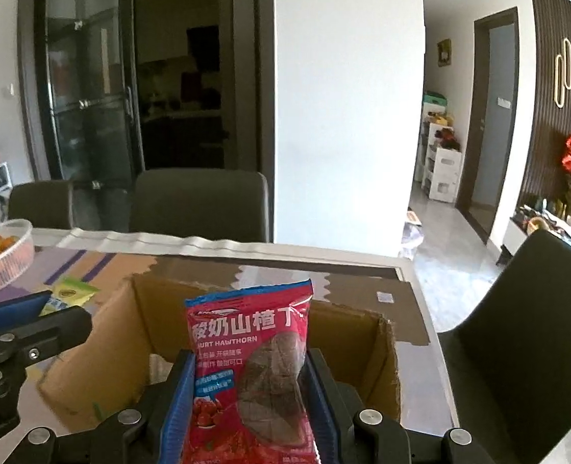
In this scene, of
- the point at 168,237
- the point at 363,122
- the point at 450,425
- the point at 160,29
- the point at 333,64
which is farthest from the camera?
the point at 160,29

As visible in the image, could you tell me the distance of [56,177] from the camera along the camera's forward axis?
163.2 cm

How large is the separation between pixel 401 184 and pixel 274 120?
60.3 cm

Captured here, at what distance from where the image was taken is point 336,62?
1.12 m

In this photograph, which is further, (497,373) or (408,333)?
(497,373)

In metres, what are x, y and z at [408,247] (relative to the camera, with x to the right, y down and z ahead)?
(0.751, 0.076, 1.810)

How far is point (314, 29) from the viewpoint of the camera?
3.512 feet

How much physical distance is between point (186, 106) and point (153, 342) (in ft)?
11.59

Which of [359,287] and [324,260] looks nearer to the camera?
[359,287]

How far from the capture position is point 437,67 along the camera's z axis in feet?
11.52

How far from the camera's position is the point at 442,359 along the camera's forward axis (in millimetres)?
377

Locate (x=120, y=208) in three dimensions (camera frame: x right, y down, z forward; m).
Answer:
(-0.986, -0.165, 1.719)

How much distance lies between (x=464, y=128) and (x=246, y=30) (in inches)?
106.43

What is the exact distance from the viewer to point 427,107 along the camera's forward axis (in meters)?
3.42

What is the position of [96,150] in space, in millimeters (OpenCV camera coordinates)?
(-1083, -513, 1566)

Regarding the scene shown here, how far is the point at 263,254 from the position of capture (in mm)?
613

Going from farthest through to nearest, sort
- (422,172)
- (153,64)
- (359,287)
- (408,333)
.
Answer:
(422,172)
(153,64)
(359,287)
(408,333)

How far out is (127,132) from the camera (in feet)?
4.80

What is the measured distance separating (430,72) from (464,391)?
14.737ft

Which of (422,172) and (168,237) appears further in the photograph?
(422,172)

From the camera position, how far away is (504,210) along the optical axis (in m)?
2.10

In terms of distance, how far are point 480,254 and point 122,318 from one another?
2676 mm

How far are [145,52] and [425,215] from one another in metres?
3.54
